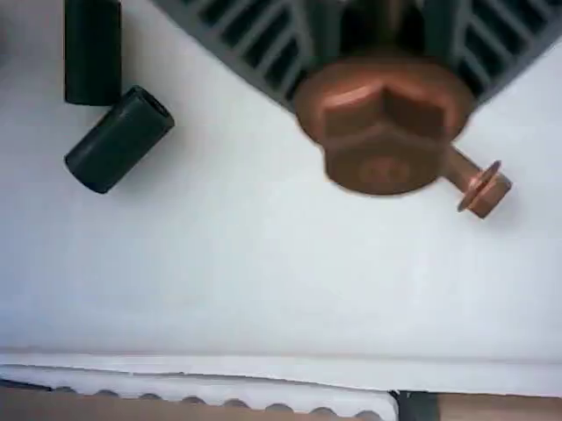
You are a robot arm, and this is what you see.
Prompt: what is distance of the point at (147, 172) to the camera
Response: about 26.1 centimeters

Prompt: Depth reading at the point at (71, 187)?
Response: about 25.8 centimeters

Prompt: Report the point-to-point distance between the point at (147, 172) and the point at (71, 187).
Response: about 4.8 centimeters

